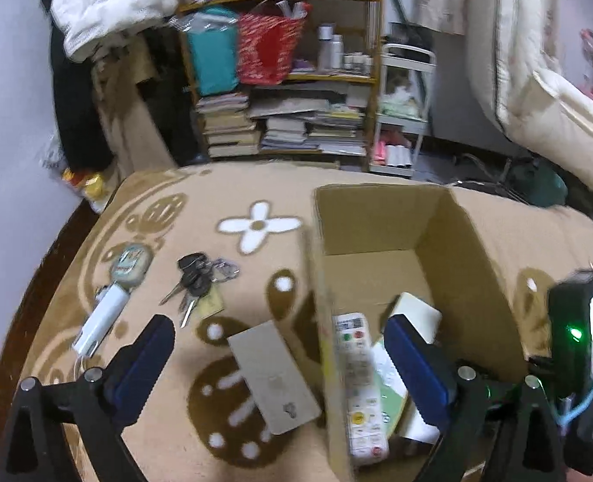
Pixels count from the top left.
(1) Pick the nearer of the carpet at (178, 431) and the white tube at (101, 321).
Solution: the carpet
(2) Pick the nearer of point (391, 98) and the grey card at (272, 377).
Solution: the grey card at (272, 377)
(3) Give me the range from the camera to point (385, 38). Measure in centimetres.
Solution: 76.1 cm
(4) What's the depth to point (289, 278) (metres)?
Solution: 0.307 m
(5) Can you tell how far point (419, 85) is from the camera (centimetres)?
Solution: 101.8 cm
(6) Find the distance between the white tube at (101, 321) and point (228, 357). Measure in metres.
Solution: 0.181 m
